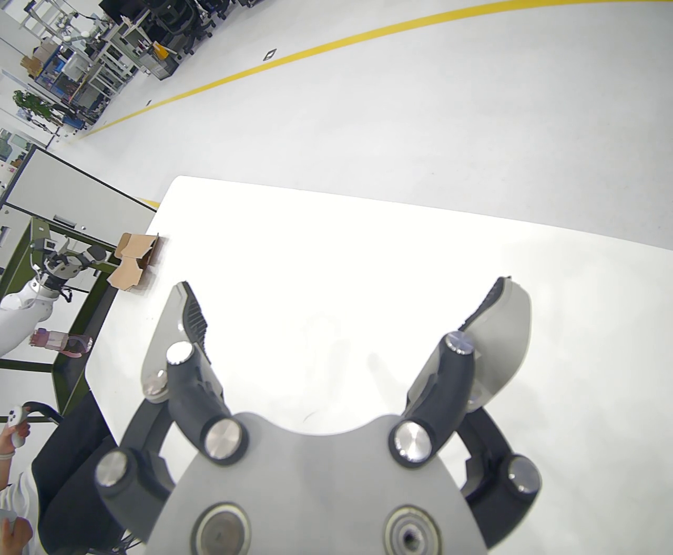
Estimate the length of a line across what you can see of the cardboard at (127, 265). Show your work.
Actual size ≈ 14.2 cm
Endpoints: (119, 288), (140, 235)
Apparent size = √((140 − 119)² + (288 − 235)²) = 57 px
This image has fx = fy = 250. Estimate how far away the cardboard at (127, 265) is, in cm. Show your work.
Depth = focal length × actual size ÷ apparent size = 250 × 14.2 ÷ 57 = 62.3 cm
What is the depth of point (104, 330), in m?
0.626
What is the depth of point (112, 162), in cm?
323.9
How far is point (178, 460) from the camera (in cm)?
38.5
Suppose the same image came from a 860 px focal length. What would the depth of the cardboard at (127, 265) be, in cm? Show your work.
Depth = focal length × actual size ÷ apparent size = 860 × 14.2 ÷ 57 = 214.2 cm
